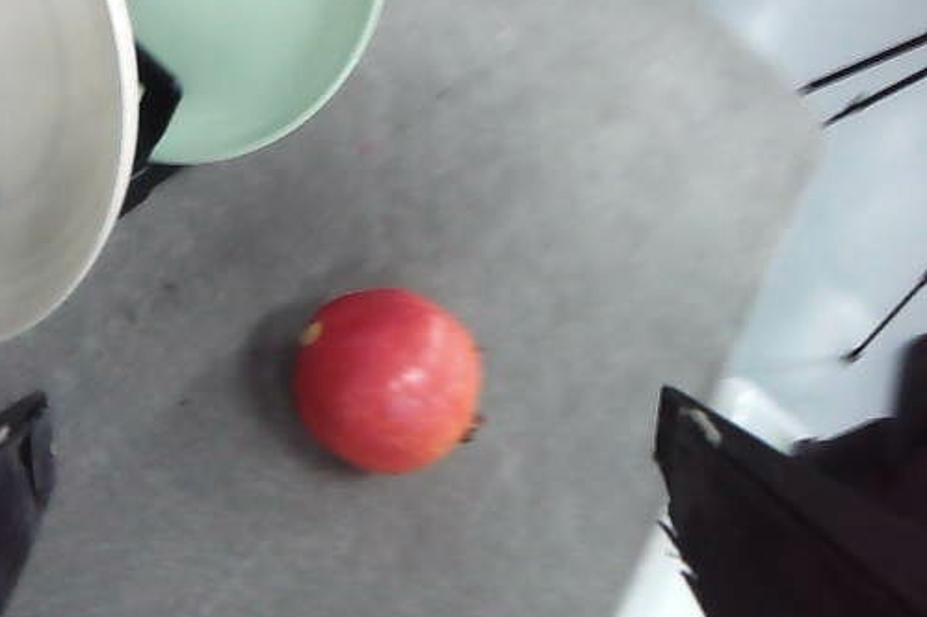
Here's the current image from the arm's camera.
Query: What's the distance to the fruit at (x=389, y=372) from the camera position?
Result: approx. 34.6 cm
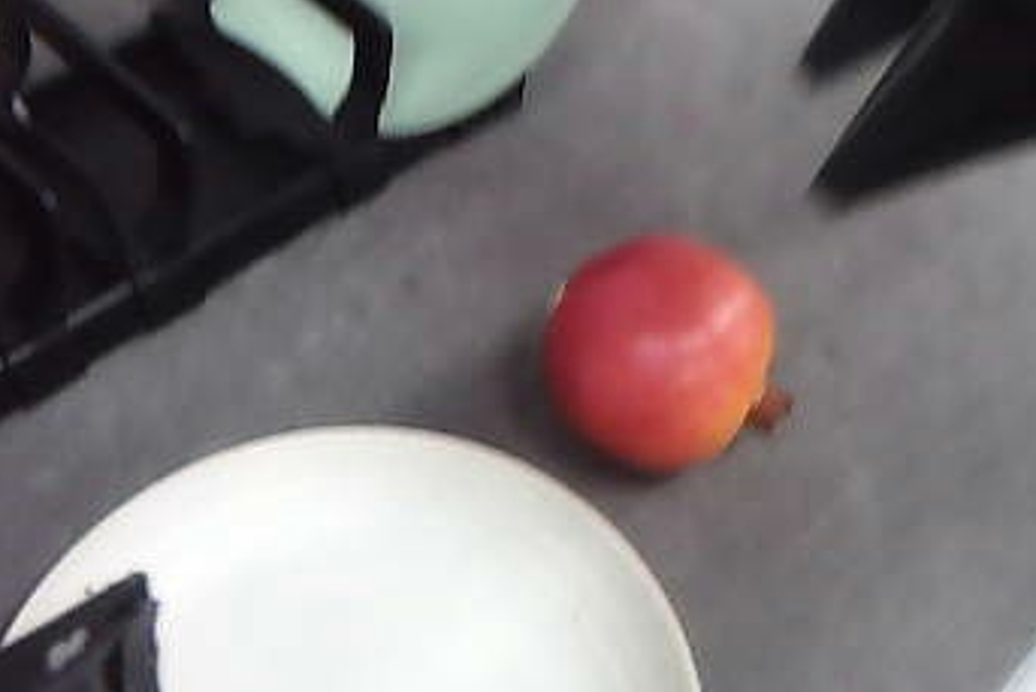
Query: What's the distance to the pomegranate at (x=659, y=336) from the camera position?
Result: approx. 45.5 cm
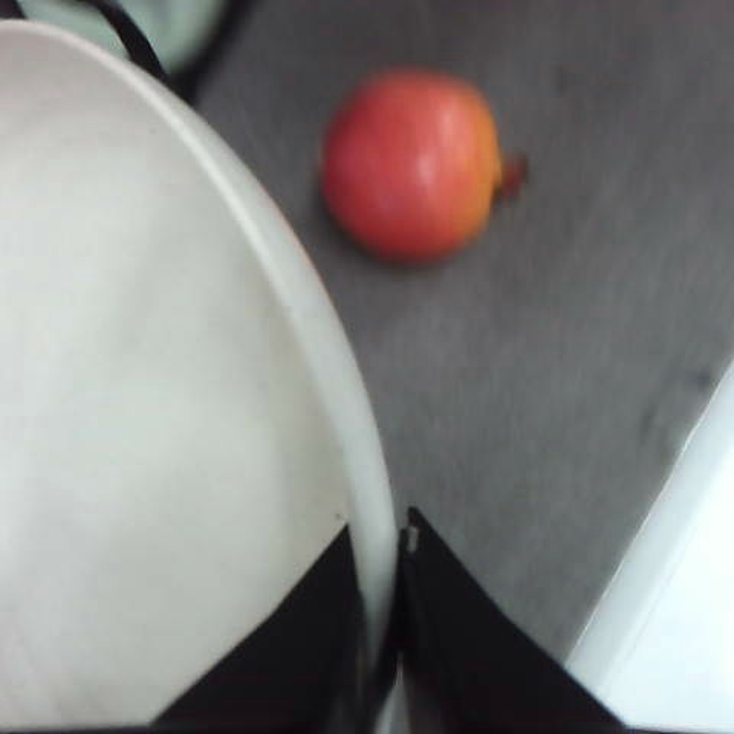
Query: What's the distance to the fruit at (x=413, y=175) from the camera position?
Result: approx. 28.0 cm
